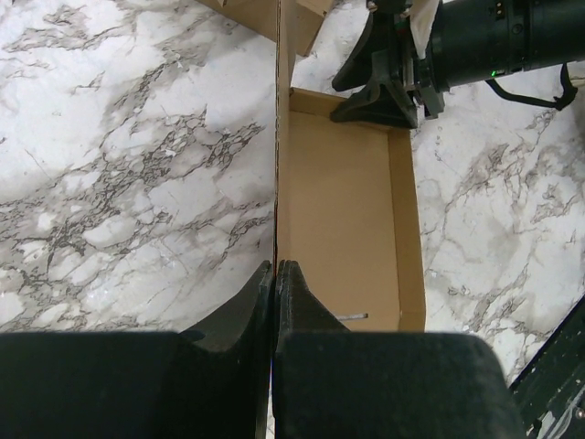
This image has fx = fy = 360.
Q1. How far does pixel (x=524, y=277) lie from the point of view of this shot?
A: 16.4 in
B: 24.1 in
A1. A: 16.4 in

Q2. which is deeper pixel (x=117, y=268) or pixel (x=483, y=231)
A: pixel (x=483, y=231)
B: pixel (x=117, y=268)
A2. A: pixel (x=483, y=231)

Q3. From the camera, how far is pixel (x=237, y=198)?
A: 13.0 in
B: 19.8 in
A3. A: 13.0 in

